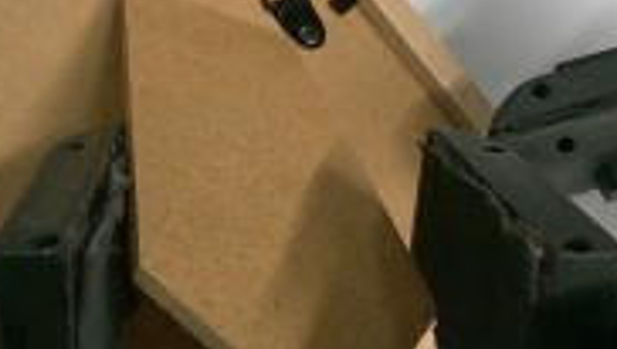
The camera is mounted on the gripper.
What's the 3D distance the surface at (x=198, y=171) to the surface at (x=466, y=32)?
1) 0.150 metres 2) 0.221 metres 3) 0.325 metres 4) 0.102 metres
1
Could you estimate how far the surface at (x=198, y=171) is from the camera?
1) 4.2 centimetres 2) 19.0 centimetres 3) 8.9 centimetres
3
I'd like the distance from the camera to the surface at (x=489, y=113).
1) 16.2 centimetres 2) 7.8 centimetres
1
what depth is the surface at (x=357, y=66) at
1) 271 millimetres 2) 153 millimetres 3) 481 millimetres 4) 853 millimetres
2
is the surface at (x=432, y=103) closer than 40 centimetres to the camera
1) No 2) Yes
2
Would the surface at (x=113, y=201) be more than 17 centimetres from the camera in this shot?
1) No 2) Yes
1
